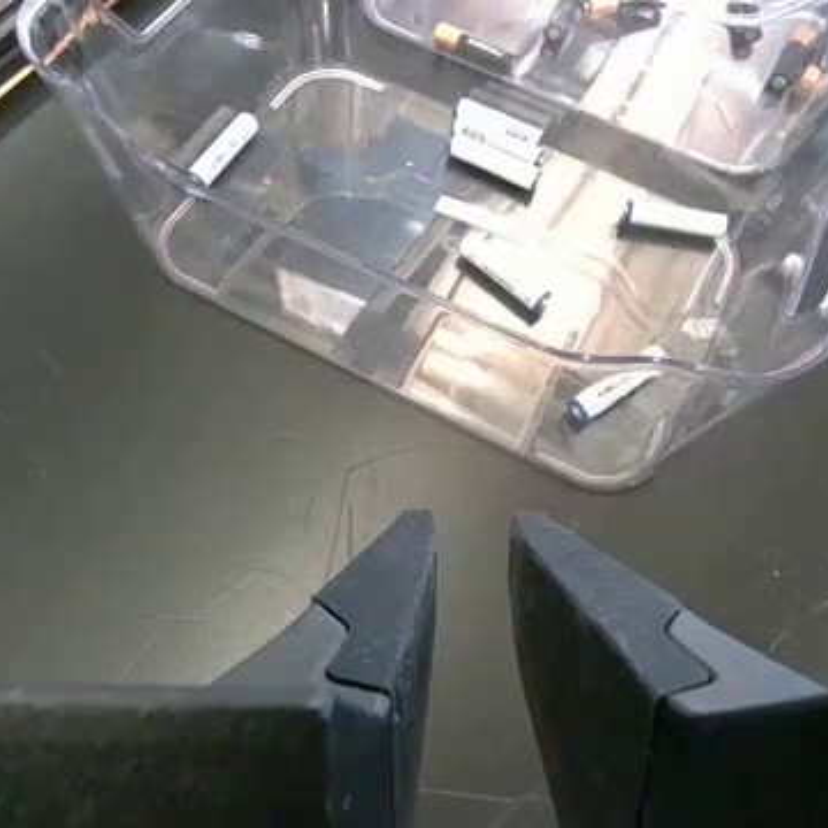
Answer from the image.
lateral/vertical alignment correction for the silvery-white battery at (484, 251)
Use a full sentence. -> To center the silvery-white battery at (484, 251) on the tool axis, the gripper moves 2.3 centimetres to the right and 1.6 centimetres up.
Would a 11 centimetres advance of the TCP along its approach vector fall short of the silvery-white battery at (484, 251)? Answer yes or no. -> yes
wrist cam says up or down from the tool axis for the white battery at (654, 215)? Use a full sentence. -> For the jaws to point directly at the white battery at (654, 215), the camera frame direction is up.
Please estimate how far the white battery at (654, 215) lies ahead of the gripper tips along its pointing axis. Use a full sentence. -> Along the gripper's pointing direction, the white battery at (654, 215) lies ahead of the fingertips by 23.3 centimetres.
Right or left: which way to slide the gripper toward the white battery at (654, 215)? Use a full sentence. -> Relative to the gripper, the white battery at (654, 215) is on the right.
